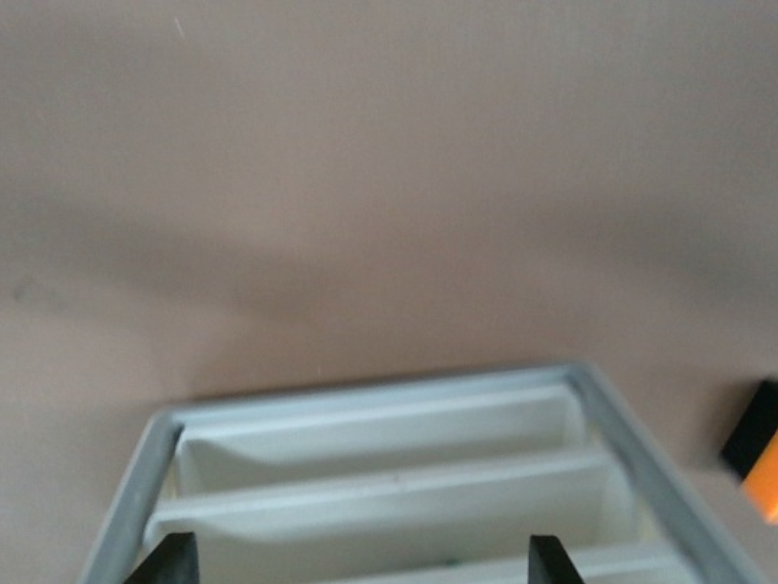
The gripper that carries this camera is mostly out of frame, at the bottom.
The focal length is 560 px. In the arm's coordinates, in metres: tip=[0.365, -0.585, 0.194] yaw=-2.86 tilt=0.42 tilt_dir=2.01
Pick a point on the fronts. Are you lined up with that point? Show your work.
Fronts: pixel (394, 507)
Where the gripper would land: (356, 297)
Gap right in the picture ≈ 0.015 m
Gap up in the picture ≈ -0.088 m
Picture right, in the arm's axes = (cos(yaw), sin(yaw)) = (cos(-2.86), sin(-2.86)) = (-0.961, -0.278)
Picture up, in the arm's axes = (-sin(yaw), cos(yaw)) = (0.278, -0.961)
Move = gap right × picture right + gap up × picture up = 0.015 × (-0.961, -0.278) + (-0.088) × (0.278, -0.961) = (-0.039, 0.080) m
Target = tip + move = (0.365, -0.585) + (-0.039, 0.080) = (0.326, -0.505) m
Distance to move = √((-0.039)² + 0.080²) = 0.089 m
Lined up (within 0.02 m)? 0.089 ≥ 0.02, so no
